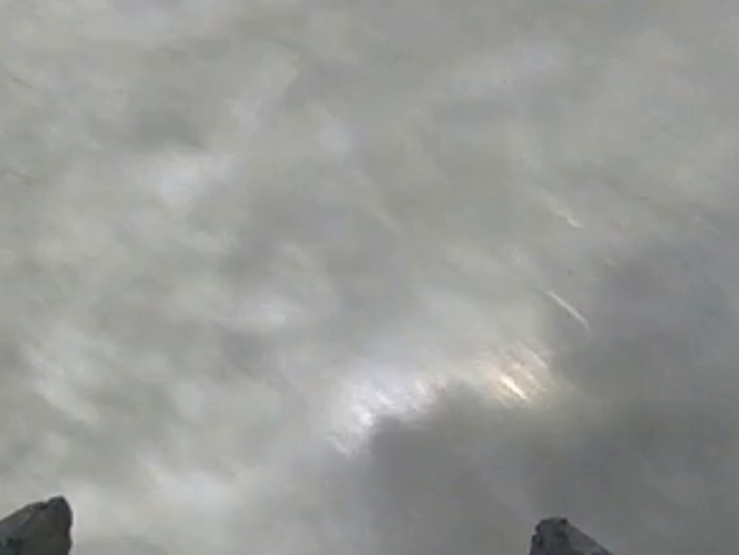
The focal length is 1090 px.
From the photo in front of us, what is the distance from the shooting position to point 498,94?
251 mm

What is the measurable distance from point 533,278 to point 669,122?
0.044m

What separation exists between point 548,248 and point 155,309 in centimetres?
9.5

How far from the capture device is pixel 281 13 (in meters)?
0.263

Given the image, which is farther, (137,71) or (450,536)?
(137,71)

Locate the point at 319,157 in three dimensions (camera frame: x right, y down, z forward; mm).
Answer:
(-12, -27, 259)

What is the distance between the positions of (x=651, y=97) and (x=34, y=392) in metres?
0.162

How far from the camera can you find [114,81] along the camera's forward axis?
10.67 inches

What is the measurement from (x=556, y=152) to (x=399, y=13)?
4.8cm

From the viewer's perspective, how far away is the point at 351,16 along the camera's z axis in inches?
10.23

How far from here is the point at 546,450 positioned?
0.243 metres

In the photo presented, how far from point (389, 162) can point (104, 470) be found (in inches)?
4.01

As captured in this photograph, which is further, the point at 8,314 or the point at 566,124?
the point at 8,314

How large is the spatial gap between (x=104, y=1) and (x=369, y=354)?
109 mm

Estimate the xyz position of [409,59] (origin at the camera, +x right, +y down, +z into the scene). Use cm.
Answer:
(0.9, -4.9, 25.6)

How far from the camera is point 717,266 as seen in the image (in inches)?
9.39

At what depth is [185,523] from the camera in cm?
25.9

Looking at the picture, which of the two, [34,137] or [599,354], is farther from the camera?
[34,137]

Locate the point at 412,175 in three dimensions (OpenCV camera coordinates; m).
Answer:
(0.010, -0.023, 0.254)

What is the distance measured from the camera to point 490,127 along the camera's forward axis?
25.1 cm

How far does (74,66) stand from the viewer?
0.274 meters
